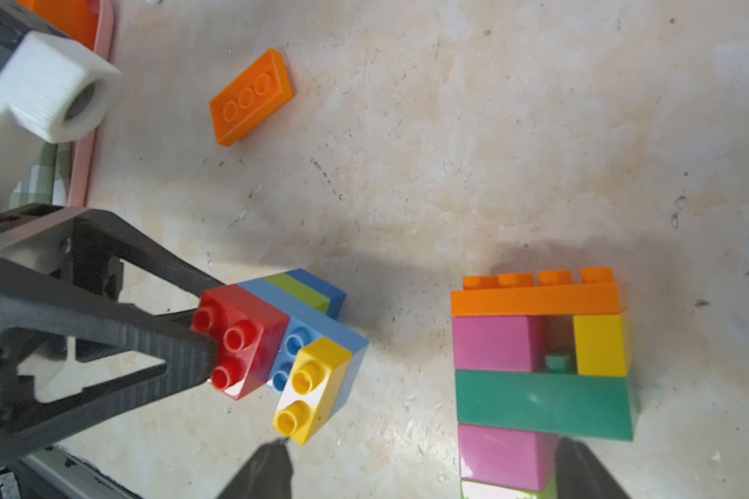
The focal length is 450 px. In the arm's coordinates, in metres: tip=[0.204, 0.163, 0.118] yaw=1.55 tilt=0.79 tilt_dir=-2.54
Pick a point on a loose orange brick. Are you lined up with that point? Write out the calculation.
Loose orange brick: at (250, 96)
Going straight down, the gripper lands at: (532, 381)
Error right in the picture ≈ -0.183 m
Error up in the picture ≈ 0.137 m
Picture right, in the arm's axes = (cos(yaw), sin(yaw)) = (cos(1.55), sin(1.55)) = (0.021, 1.000)
Picture up, in the arm's axes = (-sin(yaw), cos(yaw)) = (-1.000, 0.021)
Move = error right × picture right + error up × picture up = -0.183 × (0.021, 1.000) + 0.137 × (-1.000, 0.021) = (-0.141, -0.180) m
Target = tip + move = (0.204, 0.163) + (-0.141, -0.180) = (0.063, -0.017) m
Distance to move = √((-0.141)² + (-0.180)²) = 0.229 m
Lined up (within 0.02 m)? 0.229 ≥ 0.02, so no
